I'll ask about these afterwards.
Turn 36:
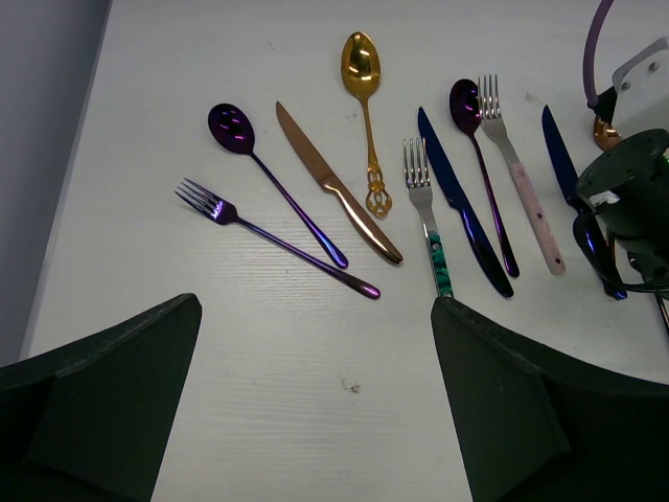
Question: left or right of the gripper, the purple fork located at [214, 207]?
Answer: left

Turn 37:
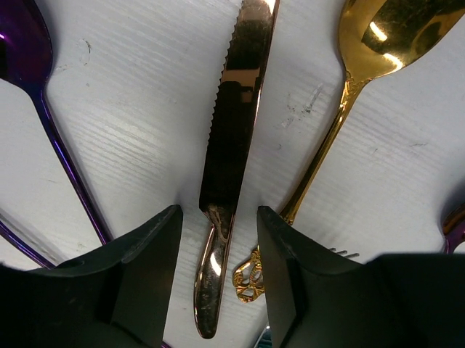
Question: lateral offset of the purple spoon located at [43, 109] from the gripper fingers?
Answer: left by 7.4 cm

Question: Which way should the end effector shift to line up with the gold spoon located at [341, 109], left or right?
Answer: right

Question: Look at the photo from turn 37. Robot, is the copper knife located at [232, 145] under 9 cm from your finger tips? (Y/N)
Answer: Y

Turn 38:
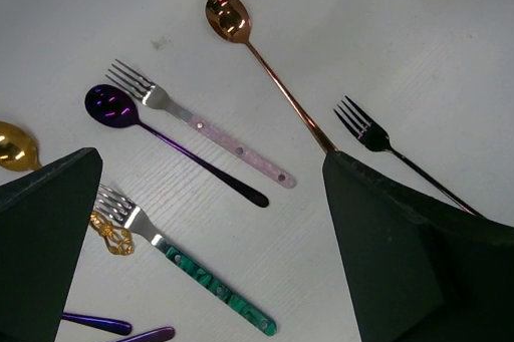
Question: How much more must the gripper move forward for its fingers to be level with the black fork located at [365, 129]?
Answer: 13.6 cm

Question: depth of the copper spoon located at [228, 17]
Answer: 38.6 cm

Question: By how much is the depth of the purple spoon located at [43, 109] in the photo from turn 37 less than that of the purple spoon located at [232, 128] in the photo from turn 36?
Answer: 28.0 cm

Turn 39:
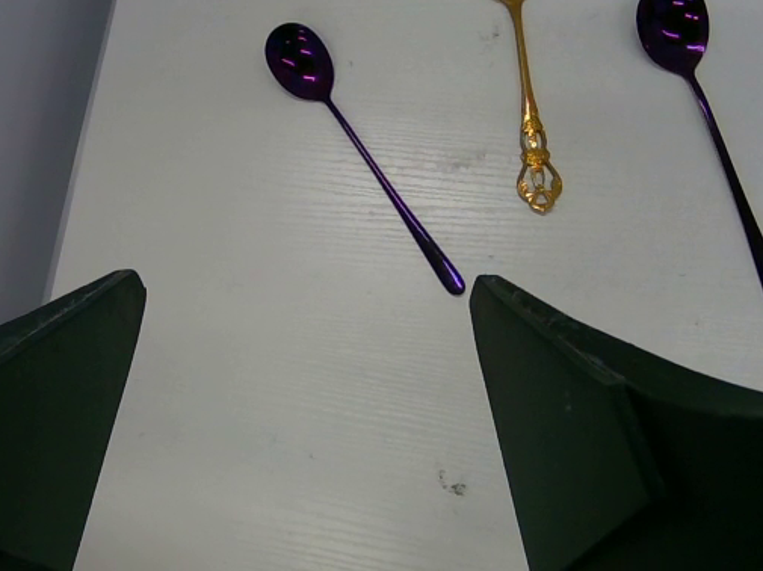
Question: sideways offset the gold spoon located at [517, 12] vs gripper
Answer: right by 12.5 cm

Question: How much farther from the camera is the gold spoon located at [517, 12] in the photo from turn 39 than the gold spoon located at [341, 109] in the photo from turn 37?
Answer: 24.9 cm

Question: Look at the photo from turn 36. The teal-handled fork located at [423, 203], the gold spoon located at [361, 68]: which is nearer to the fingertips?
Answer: the teal-handled fork

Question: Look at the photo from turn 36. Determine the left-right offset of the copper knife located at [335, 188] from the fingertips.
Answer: right by 0.9 cm

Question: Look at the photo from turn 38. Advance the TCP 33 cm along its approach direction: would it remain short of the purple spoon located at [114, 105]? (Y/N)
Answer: N

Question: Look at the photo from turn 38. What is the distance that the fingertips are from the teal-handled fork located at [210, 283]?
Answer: 23.4 cm

